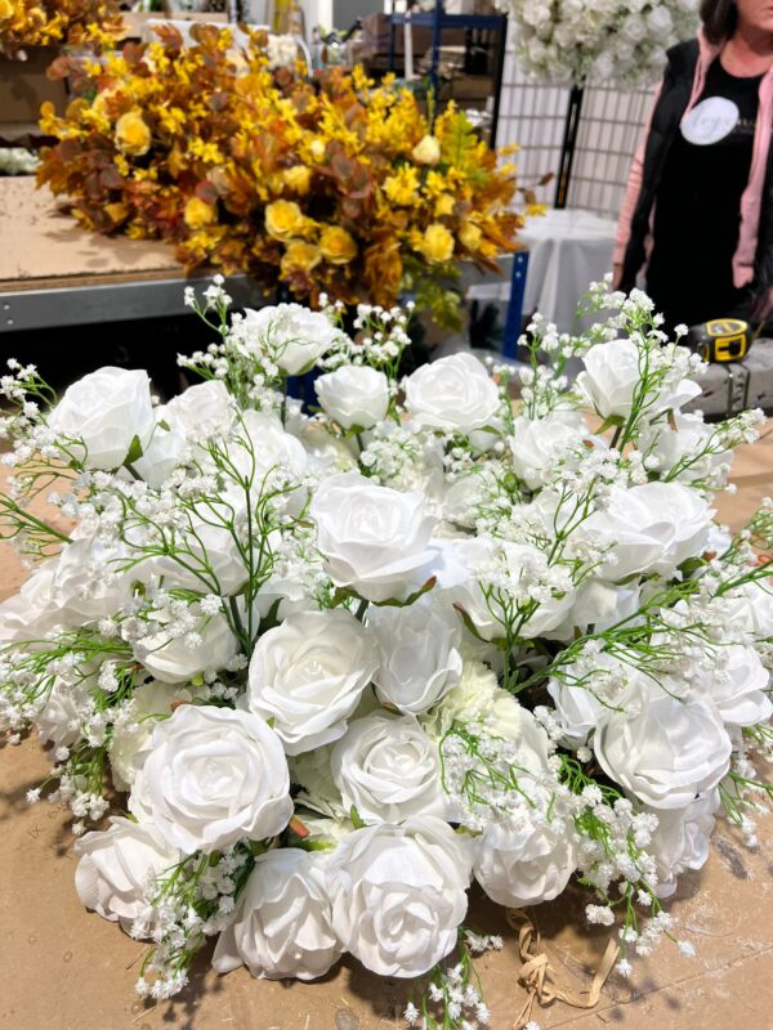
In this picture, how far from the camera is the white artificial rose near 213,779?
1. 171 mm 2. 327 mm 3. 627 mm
3
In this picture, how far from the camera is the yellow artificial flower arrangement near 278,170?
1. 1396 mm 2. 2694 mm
1
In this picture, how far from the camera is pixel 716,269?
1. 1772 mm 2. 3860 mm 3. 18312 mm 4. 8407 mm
1
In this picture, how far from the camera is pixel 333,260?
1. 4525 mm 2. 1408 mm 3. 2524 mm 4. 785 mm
2
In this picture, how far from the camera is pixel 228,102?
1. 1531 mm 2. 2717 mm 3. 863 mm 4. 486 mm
1
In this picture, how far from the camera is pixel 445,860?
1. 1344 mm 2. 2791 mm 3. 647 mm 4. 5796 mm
3
